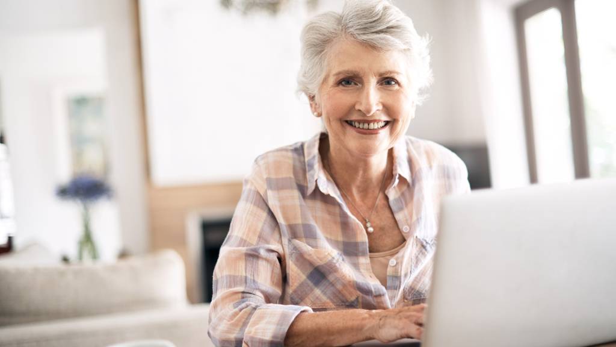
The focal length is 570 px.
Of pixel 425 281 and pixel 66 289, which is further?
pixel 66 289

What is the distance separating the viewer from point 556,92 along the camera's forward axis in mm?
3611

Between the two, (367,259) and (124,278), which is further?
(124,278)

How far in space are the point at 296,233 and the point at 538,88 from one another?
3.15 m

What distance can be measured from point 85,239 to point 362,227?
105 inches

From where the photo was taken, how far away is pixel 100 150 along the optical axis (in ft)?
20.4

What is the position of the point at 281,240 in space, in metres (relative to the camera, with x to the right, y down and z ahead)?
(-0.05, 0.13, 1.13)

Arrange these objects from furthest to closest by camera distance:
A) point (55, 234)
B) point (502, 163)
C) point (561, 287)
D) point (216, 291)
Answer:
1. point (55, 234)
2. point (502, 163)
3. point (216, 291)
4. point (561, 287)

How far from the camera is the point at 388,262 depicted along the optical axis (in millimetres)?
1145

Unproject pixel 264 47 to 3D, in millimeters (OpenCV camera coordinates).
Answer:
(-327, -959, 4320)

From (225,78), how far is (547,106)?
2.29 m

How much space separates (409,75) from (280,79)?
322cm

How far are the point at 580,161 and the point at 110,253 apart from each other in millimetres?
4774

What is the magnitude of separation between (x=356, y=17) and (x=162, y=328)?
36.8 inches

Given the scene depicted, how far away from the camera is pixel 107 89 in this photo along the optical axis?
14.0 feet

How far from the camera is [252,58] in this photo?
4.32 metres

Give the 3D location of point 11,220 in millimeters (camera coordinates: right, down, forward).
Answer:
(-2732, 430, 5234)

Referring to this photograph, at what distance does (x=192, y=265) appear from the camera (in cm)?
420

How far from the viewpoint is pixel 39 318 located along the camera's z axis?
150cm

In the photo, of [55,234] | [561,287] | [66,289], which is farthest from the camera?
[55,234]

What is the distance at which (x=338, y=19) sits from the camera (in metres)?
1.17

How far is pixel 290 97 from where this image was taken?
4352 millimetres

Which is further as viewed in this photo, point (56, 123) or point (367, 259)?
point (56, 123)
